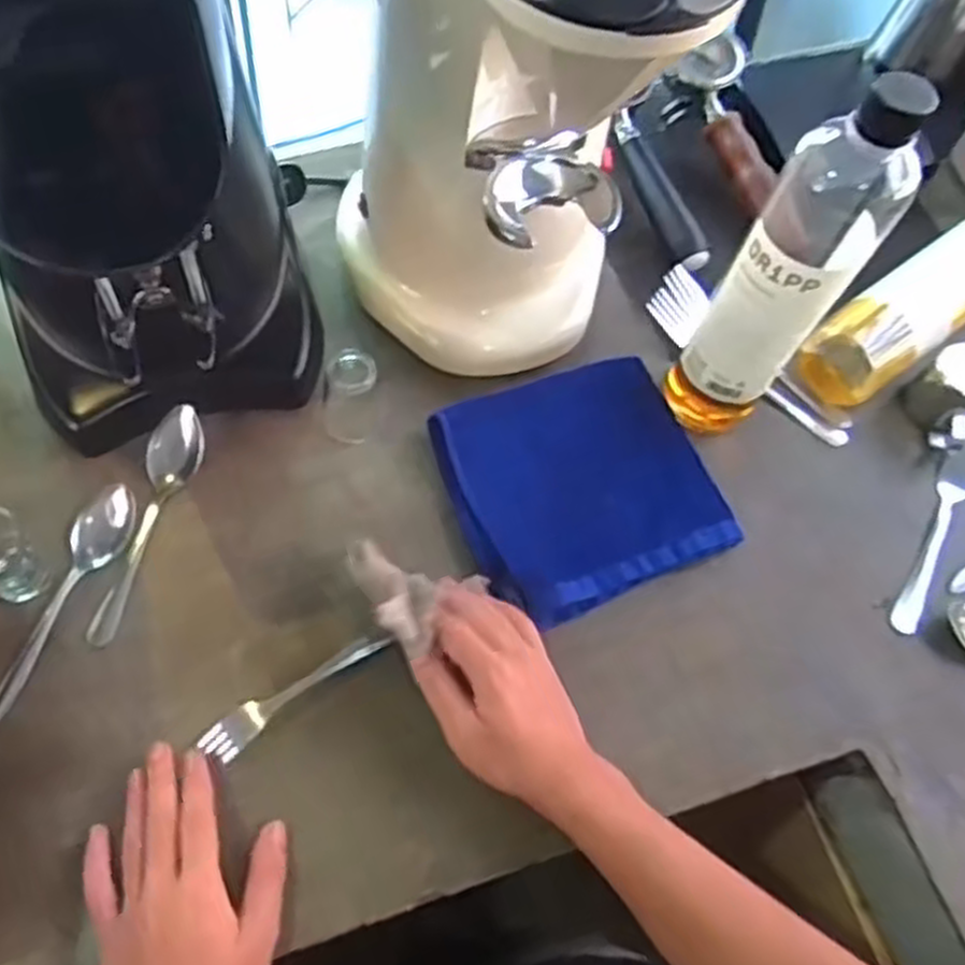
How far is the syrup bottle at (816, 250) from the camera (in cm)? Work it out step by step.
Opposite edges: (925, 78), (687, 428)
Physical span ~ 25.7 cm
Span in pixels = sqrt((925 - 687)**2 + (428 - 78)**2) = 423 px
Focal length ~ 840 px
Distance from the camera = focal length * physical span / span in pixels = 840 * 25.7 / 423 = 51.0 cm
